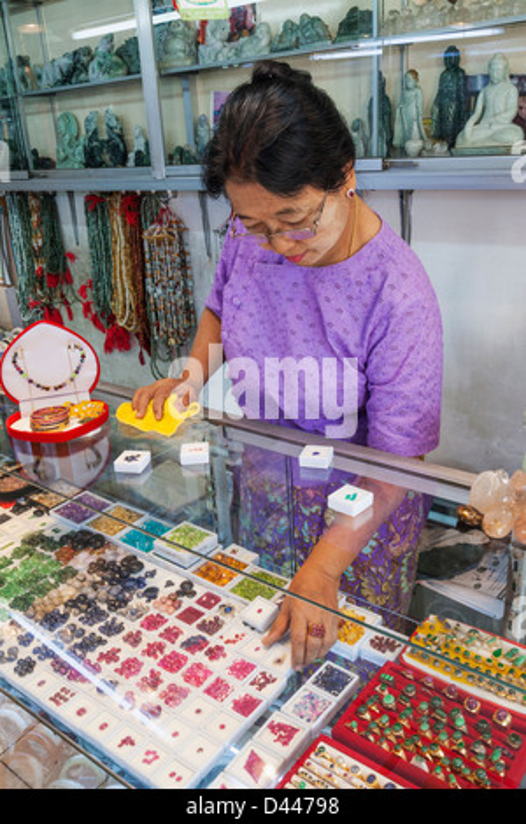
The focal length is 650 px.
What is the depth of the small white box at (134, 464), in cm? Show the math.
Endpoints: (113, 462), (150, 462)
Actual size ≈ 8.4 cm
Size in pixels = 150 − 113 = 37 px
Distance = focal length × actual size / size in pixels = 650 × 8.4 / 37 = 147.6 cm
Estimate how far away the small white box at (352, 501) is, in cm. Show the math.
Endpoints: (327, 501), (373, 501)
Actual size ≈ 8.8 cm
Size in pixels = 373 − 327 = 46 px
Distance = focal length × actual size / size in pixels = 650 × 8.8 / 46 = 124.3 cm
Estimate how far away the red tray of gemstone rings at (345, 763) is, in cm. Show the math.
Endpoints: (275, 786), (417, 786)
Actual size ≈ 19.0 cm
Size in pixels = 417 − 275 = 142 px
Distance = focal length × actual size / size in pixels = 650 × 19.0 / 142 = 87.0 cm
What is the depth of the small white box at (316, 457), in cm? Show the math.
Endpoints: (298, 457), (333, 457)
Actual size ≈ 7.6 cm
Size in pixels = 333 − 298 = 35 px
Distance = focal length × actual size / size in pixels = 650 × 7.6 / 35 = 141.1 cm
